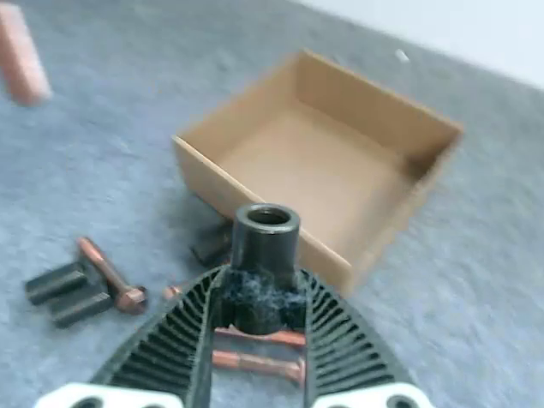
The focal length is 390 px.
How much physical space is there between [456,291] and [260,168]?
0.171m

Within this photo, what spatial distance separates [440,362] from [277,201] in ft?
0.502

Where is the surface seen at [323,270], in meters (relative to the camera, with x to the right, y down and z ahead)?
(0.031, 0.041, 0.235)

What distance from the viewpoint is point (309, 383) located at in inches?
3.16

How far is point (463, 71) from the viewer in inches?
15.79

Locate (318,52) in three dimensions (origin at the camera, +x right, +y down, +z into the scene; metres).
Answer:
(0.051, -0.165, 0.421)

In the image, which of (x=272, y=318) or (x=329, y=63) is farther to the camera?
(x=329, y=63)

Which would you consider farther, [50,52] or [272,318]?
[50,52]

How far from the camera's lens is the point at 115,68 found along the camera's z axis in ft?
1.329

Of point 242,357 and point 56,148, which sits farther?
point 56,148

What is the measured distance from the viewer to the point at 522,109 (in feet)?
1.201

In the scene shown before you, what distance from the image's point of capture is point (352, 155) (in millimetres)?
329

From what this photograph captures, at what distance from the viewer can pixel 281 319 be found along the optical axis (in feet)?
0.355

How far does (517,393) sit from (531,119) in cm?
25.5

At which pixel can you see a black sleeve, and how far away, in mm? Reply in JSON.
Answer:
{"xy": [266, 237], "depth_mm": 103}

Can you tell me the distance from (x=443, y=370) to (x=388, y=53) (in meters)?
0.327

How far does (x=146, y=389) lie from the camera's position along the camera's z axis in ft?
0.256

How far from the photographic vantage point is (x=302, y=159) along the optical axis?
0.327 m
